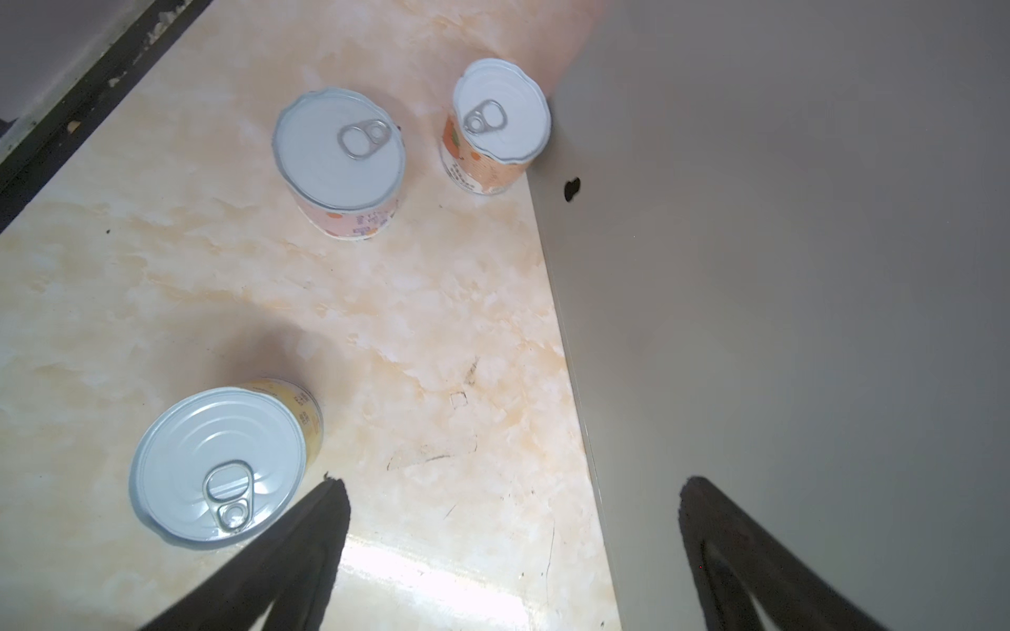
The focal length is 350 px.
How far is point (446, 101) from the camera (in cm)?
31.0
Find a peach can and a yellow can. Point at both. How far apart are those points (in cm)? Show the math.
Peach can: pixel (338, 158), depth ≈ 21.6 cm
Yellow can: pixel (224, 459), depth ≈ 18.2 cm
Offset in the image plane ≈ 16.4 cm
Depth offset = 21.6 - 18.2 = 3.4 cm
Total distance = sqrt(offset in the image plane^2 + depth offset^2) = sqrt(16.4^2 + 3.4^2) = 16.7 cm
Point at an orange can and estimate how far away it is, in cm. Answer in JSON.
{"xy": [495, 128], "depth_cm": 25.8}
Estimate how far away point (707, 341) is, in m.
0.179
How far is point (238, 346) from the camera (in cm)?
23.7
